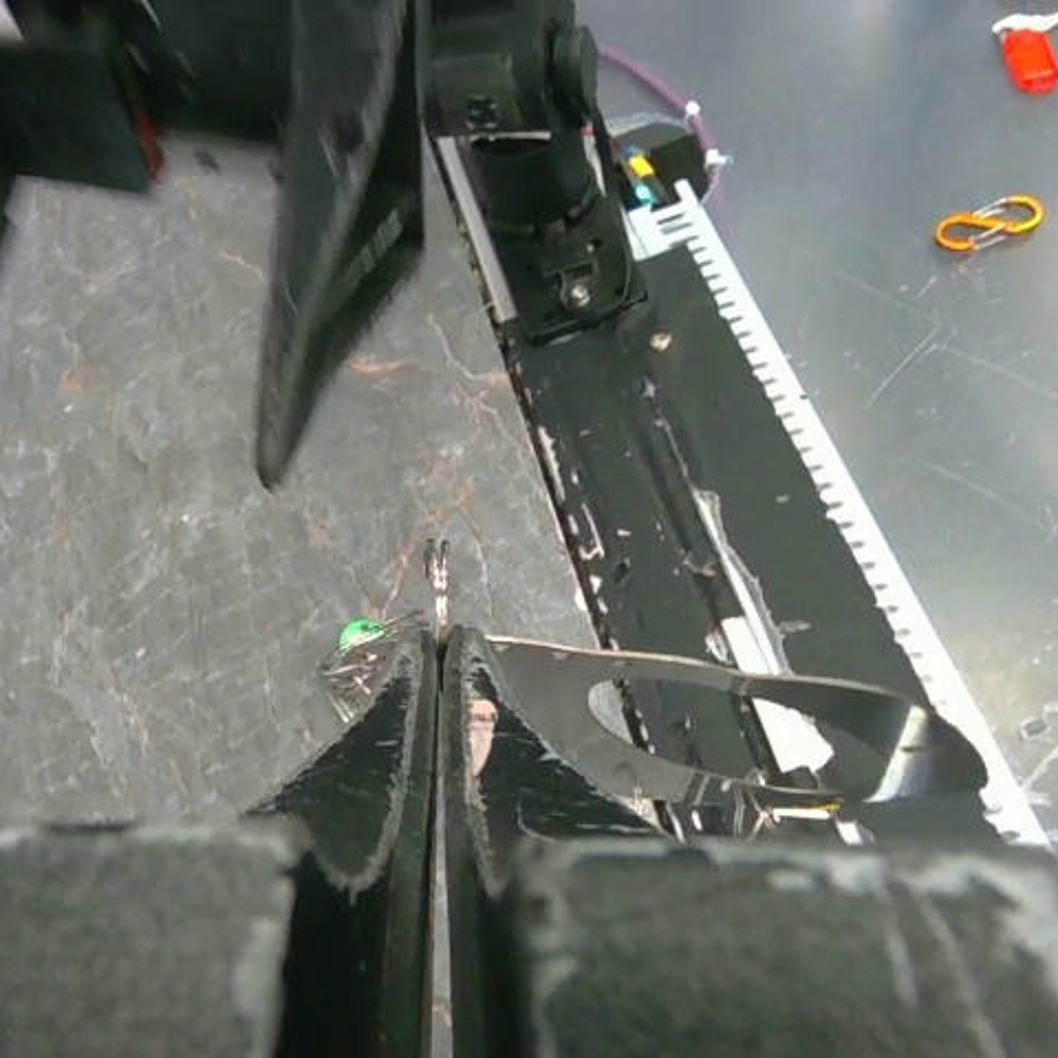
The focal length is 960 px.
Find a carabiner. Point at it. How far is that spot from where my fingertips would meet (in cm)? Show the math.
Where the fingertips would meet: pixel (441, 652), depth: about 14.9 cm
Carabiner: pixel (992, 221), depth: about 47.9 cm
Forward = object depth - fingertip depth = 47.9 - 14.9 = 33.0 cm
Right of the fingertips: about 27.5 cm
Down from the fingertips: about -17.6 cm
Total distance = sqrt(forward^2 + right^2 + down^2) = sqrt(33.0^2 + 27.5^2 + (-17.6)^2) = 46.4 cm
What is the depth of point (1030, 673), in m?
0.374
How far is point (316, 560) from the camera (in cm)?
49.0
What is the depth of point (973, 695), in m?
0.376
